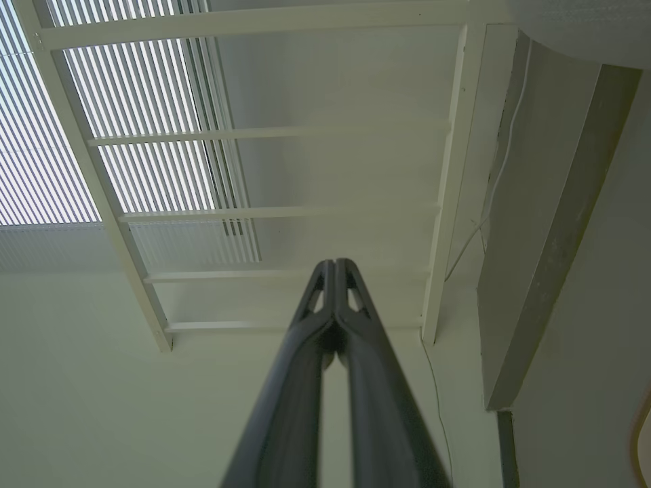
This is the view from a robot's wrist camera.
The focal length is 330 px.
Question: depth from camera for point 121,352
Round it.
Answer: 109 centimetres.

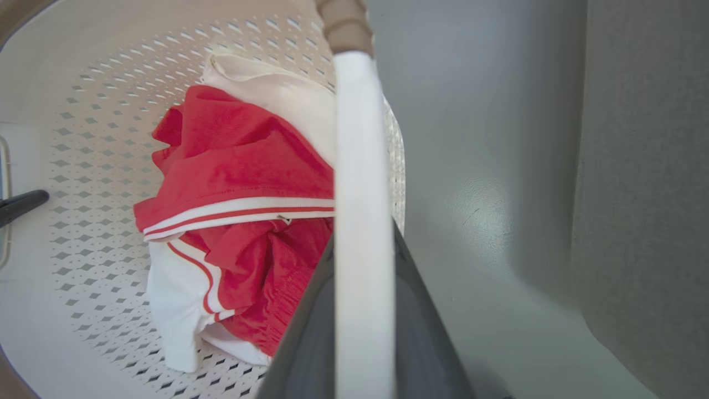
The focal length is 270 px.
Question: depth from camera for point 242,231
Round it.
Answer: 17 centimetres.

